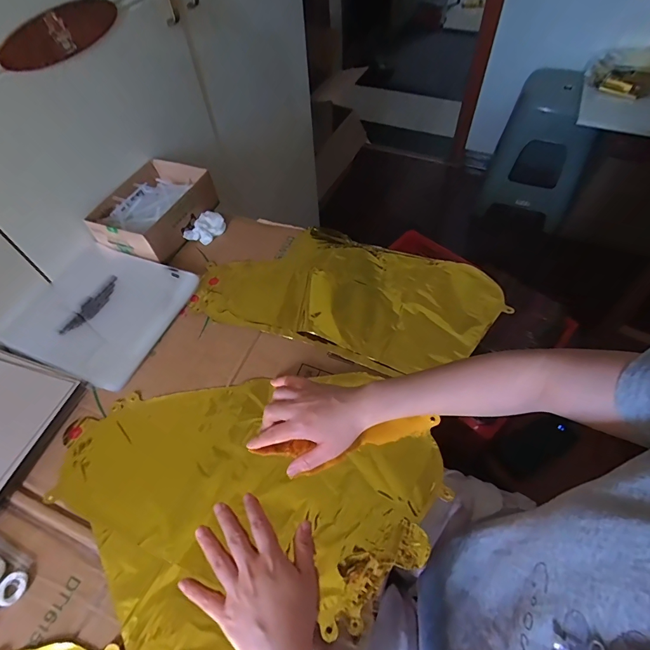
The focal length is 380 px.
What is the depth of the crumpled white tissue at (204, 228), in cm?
64.7
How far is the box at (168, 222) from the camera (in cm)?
64.0
